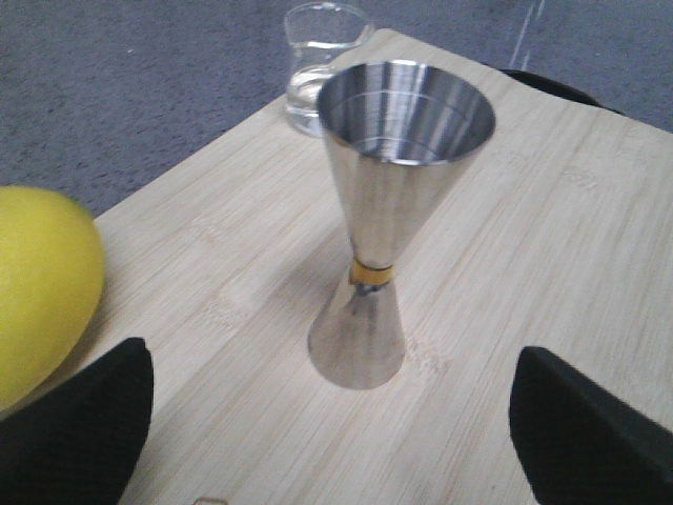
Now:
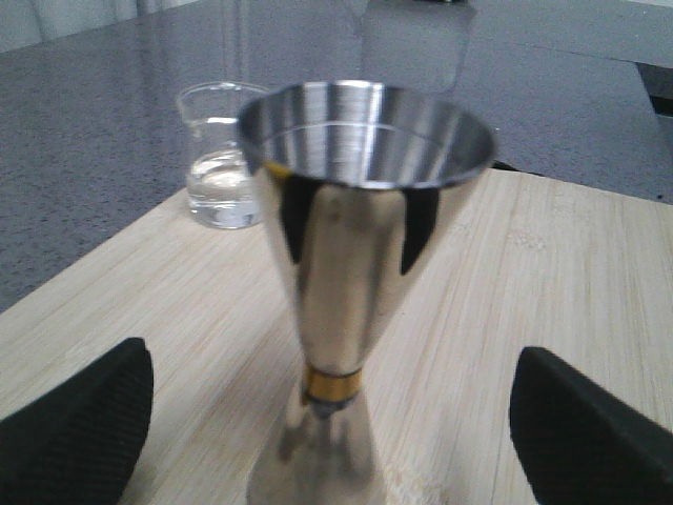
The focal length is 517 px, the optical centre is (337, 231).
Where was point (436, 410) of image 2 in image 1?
[456, 306]
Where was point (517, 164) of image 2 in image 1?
[604, 96]
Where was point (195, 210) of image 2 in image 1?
[290, 116]
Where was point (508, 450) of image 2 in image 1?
[504, 344]
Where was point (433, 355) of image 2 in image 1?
[465, 265]
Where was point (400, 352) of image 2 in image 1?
[438, 259]
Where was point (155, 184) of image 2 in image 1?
[260, 84]
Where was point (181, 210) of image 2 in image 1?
[280, 115]
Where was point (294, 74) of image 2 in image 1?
out of view
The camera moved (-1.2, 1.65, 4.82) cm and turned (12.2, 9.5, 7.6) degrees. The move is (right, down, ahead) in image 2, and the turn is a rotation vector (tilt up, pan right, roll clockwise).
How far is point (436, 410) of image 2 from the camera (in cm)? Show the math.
Same point in image 1: (456, 306)
Lens distortion: small
With the camera's turn undone = (456, 306) rotated by (-12.2, -9.5, -7.6) degrees = (389, 409)
Shift in x = 389 - 436 = -47 px
Pixels from centre = 389 - 337 = 52 px
Depth = (focal length · move right - pixels from centre · move ahead) / shift = (517 · (-1.2) - 52 · 4.82) / (-47) = (-620.4 - 250.64) / (-47) = -871.04 / (-47) = 18.5 cm
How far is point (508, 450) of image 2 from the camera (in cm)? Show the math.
Same point in image 1: (504, 344)
Lens distortion: small
With the camera's turn undone = (504, 344) rotated by (-12.2, -9.5, -7.6) degrees = (442, 440)
Shift in x = 442 - 508 = -66 px
Pixels from centre = 442 - 337 = 105 px
Depth = (focal length · move right - pixels from centre · move ahead) / shift = (517 · (-1.2) - 105 · 4.82) / (-66) = (-620.4 - 506.1) / (-66) = -1126.5 / (-66) = 17.1 cm
